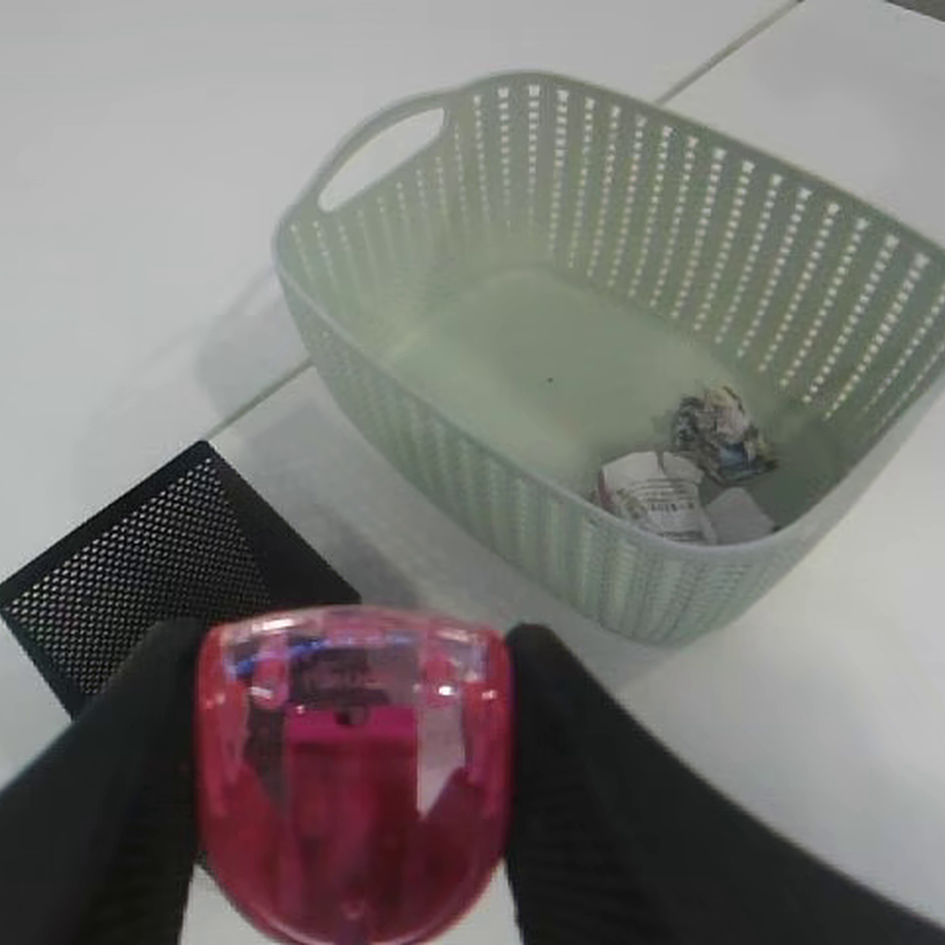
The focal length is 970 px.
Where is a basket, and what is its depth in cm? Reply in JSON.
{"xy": [583, 256], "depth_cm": 42.8}
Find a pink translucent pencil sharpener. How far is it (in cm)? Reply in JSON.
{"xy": [357, 723], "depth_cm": 10.8}
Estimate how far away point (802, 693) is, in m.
0.319
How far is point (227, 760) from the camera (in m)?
0.108
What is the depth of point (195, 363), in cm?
44.5
